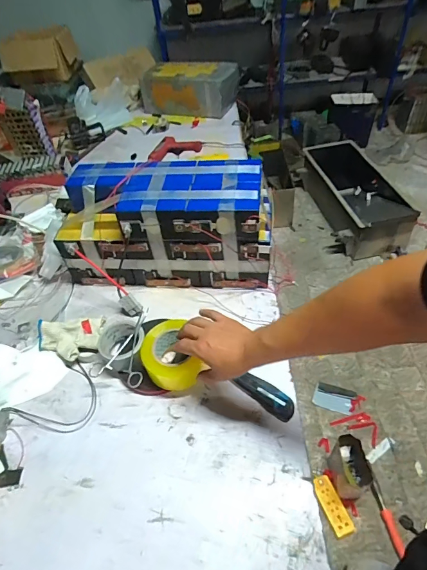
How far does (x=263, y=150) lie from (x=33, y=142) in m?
1.542

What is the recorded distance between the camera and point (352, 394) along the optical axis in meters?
1.436

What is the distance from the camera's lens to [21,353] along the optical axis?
2.563 feet

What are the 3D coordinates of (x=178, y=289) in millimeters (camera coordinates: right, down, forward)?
(-86, 12, 889)

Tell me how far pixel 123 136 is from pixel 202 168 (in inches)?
34.38

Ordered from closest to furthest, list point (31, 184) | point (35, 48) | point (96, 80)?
point (31, 184) → point (35, 48) → point (96, 80)

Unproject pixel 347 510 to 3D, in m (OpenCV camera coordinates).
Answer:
(0.429, 0.721, 1.160)

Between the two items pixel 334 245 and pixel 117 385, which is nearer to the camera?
pixel 117 385

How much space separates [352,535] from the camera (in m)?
1.127

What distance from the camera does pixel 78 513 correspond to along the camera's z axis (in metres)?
0.590

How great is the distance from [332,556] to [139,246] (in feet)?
3.589

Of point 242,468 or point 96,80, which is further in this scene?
point 96,80

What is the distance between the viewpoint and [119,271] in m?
0.895

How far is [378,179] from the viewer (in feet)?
7.085

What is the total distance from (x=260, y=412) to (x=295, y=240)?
1492mm

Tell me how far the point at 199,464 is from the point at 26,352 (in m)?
0.448

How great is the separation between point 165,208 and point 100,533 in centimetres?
58.3

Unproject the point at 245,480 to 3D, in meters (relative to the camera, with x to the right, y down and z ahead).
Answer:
(0.053, 0.324, 0.600)

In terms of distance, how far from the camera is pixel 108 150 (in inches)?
58.37

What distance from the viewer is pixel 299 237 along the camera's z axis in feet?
6.752

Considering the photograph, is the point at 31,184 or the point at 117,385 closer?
the point at 117,385

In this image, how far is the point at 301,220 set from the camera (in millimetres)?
2185

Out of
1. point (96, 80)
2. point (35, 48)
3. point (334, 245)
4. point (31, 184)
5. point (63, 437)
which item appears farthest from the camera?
point (334, 245)
